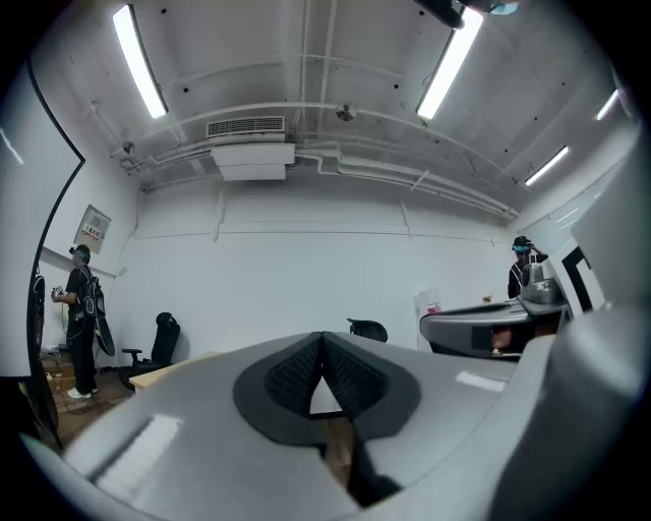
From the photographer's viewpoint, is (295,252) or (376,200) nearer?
(295,252)

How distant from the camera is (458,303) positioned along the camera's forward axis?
1.83 metres

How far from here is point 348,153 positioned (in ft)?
6.33

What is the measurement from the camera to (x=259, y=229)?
6.068 feet

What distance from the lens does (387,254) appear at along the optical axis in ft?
6.36

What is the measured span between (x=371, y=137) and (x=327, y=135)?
0.72m

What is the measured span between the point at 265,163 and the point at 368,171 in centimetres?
132.0

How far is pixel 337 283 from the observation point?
1.74 meters

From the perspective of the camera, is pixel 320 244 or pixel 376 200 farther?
pixel 376 200

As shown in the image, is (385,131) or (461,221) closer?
(385,131)

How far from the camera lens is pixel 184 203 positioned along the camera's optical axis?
1841 millimetres

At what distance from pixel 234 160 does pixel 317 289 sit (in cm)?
187.5

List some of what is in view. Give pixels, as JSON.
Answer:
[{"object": "person", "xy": [82, 306]}]

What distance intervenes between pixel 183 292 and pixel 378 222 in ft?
9.02

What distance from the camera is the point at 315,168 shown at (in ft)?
7.66

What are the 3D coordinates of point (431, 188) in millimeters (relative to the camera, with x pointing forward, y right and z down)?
(2026, 1723, -1118)

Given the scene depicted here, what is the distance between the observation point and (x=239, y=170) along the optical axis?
169.5 cm

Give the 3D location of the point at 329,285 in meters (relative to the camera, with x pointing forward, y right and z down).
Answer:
(1.721, 0.060, 0.305)
